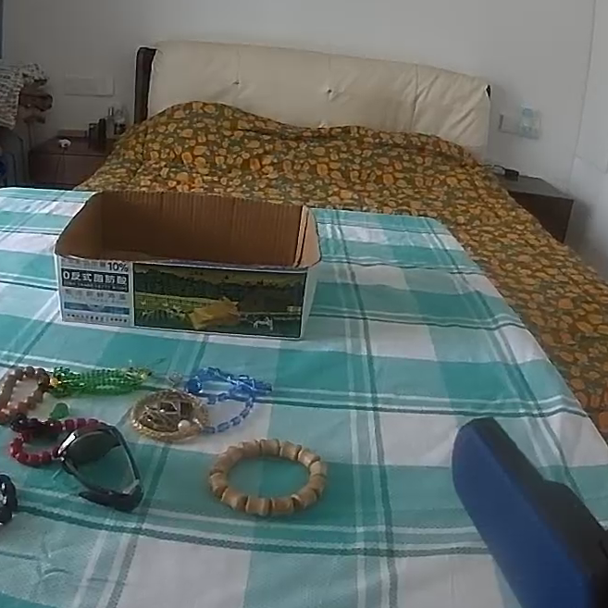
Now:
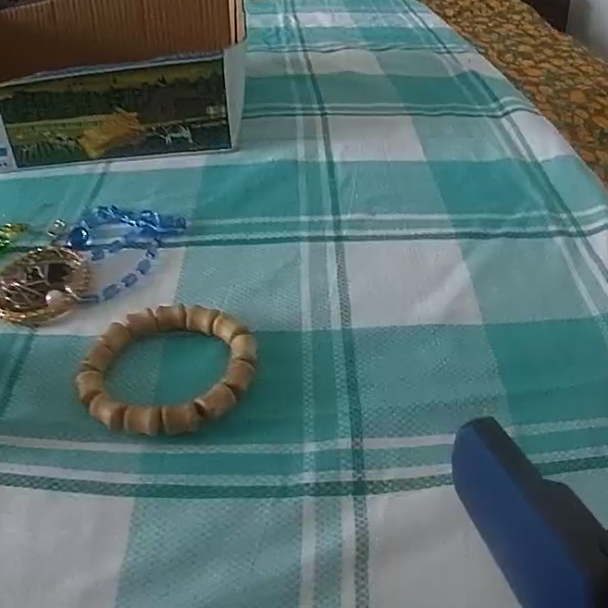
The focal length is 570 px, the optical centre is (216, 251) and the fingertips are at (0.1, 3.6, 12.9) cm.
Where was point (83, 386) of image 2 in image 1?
[215, 482]
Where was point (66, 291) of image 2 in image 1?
[194, 422]
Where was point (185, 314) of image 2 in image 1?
[279, 446]
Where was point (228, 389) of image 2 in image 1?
[312, 491]
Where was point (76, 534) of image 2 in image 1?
[212, 569]
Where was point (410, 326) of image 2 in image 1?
[421, 466]
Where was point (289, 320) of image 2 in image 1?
[344, 456]
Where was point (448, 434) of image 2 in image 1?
[443, 527]
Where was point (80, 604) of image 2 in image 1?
out of view
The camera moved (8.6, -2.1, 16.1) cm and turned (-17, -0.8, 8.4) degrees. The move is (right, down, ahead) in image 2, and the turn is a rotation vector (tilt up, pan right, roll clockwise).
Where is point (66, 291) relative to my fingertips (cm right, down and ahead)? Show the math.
Same point in image 1: (194, 422)
Lens distortion: small
With the camera's turn undone = (194, 422) rotated by (17, 0.8, -8.4) degrees = (215, 249)
Shift in x = 215 - 66 = 149 px
Pixels from centre = 215 - 216 = -1 px
Depth = (focal length × move right - pixels from centre × move ahead) / shift = (570 × 8.6 - (-1) × 16.1) / 149 = (4902 - (-16.1)) / 149 = 4918.1 / 149 = 33.0 cm
Right of the camera ≈ -8.9 cm
Down from the camera ≈ 2.4 cm
Offset = (right, down, depth) - fingertips = (-8.9, 2.4, 33.0) - (0.1, 3.6, 12.9) = (-9.0, -1.2, 20.1) cm
Between the fingers? no
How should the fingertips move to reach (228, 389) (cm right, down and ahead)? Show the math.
Same point in image 1: (312, 491)
Lens distortion: too large to triangulate
Estimated depth ≈ 26.0 cm
Right of the camera = (x - centre x) × depth / focal length = (228 - 216) × 26.0 / 570 = 0.5 cm
Down from the camera = (y - centre y) × depth / focal length = (389 - 251) × 26.0 / 570 = 6.3 cm
Offset = (right, down, depth) - fingertips = (0.5, 6.3, 26.0) - (0.1, 3.6, 12.9) = (0.4, 2.7, 13.1) cm
Between the fingers? no
